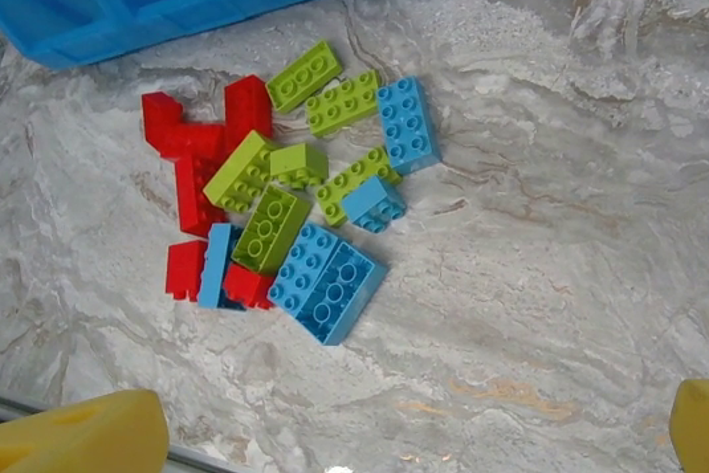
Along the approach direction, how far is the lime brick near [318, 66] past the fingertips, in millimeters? 364
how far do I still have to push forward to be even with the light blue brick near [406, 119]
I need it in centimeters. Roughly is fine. 28
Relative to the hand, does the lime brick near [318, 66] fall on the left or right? left
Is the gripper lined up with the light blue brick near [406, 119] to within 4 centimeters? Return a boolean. true
